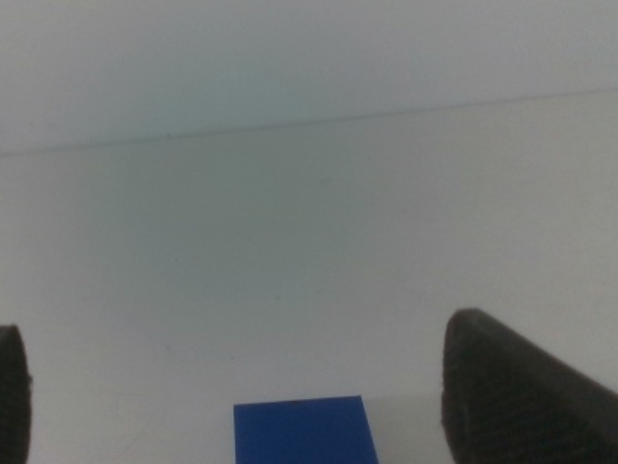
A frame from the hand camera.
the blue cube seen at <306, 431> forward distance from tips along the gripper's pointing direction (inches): 4.2
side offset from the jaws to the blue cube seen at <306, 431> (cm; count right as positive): 2.9
